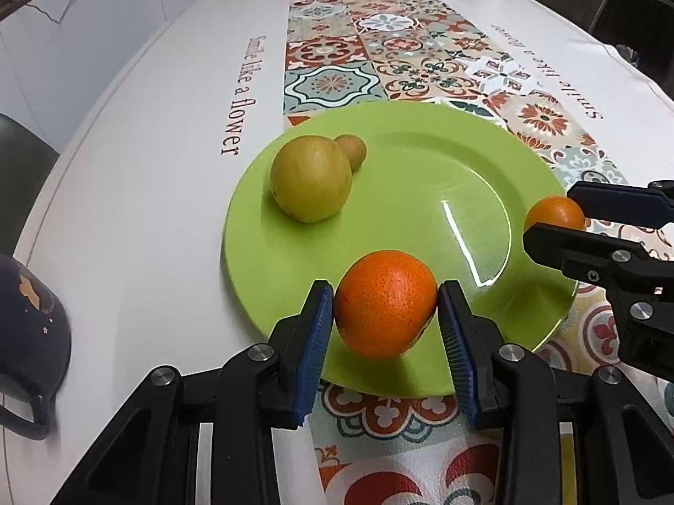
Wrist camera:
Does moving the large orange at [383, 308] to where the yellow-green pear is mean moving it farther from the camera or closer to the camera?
Farther

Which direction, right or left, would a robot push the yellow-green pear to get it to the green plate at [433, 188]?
Right

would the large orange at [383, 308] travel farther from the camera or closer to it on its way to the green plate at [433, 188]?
Farther

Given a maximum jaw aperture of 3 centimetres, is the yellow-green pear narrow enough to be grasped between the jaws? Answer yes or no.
No

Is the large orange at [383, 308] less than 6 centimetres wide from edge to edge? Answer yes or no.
Yes

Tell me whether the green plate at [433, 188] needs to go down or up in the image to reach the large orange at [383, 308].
Down

